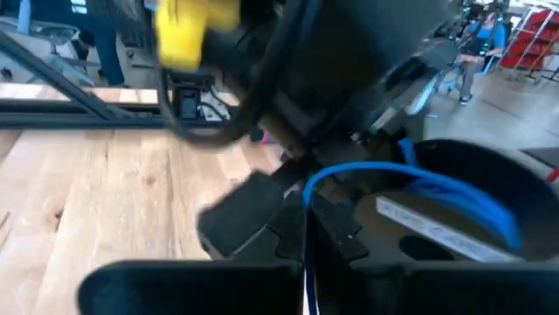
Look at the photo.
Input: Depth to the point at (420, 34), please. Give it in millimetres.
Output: 101 millimetres.
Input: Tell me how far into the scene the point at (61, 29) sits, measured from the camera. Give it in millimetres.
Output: 1926 millimetres.
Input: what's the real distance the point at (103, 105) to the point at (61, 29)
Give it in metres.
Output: 2.005 metres.
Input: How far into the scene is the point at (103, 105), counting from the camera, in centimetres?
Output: 50.2 centimetres.
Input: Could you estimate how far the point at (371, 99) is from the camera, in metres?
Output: 0.141 metres.
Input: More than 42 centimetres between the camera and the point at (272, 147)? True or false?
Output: True.
